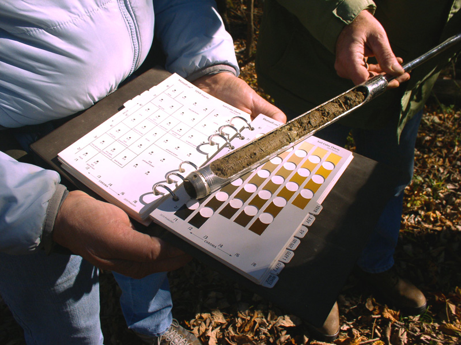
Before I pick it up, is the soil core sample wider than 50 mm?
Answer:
No.
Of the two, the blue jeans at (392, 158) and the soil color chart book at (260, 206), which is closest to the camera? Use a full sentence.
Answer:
Of the blue jeans at (392, 158) and the soil color chart book at (260, 206), the camera is closer to the soil color chart book.
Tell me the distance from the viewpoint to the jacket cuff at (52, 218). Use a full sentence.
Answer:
The jacket cuff at (52, 218) appears at a camera distance of 503 mm.
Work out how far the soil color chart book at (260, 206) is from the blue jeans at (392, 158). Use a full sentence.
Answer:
Between the soil color chart book at (260, 206) and the blue jeans at (392, 158), the distance is 376 mm.
